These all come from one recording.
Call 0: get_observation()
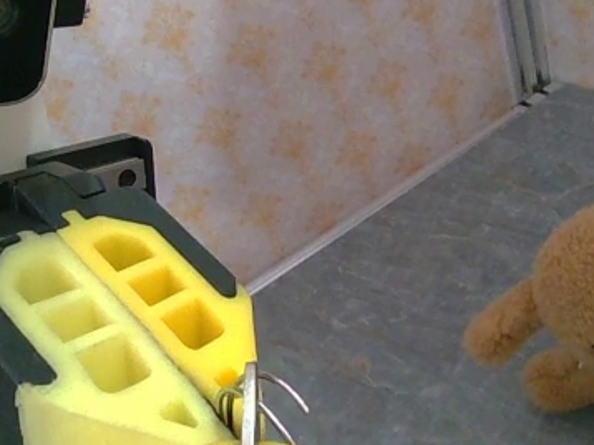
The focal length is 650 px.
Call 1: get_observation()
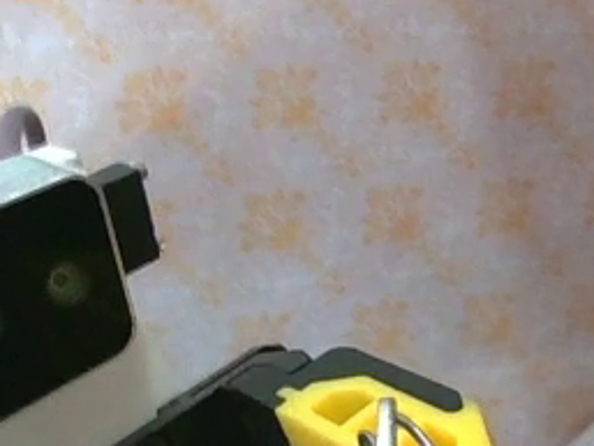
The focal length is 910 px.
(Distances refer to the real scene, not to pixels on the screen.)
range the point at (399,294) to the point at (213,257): 14.8 cm
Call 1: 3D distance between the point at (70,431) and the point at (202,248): 48.7 cm
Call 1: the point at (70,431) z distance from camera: 19.2 cm
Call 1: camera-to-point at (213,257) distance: 68.1 cm
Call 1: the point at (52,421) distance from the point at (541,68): 58.1 cm
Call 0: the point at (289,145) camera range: 77.3 cm
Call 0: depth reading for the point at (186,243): 14.2 cm
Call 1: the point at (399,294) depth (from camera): 71.3 cm
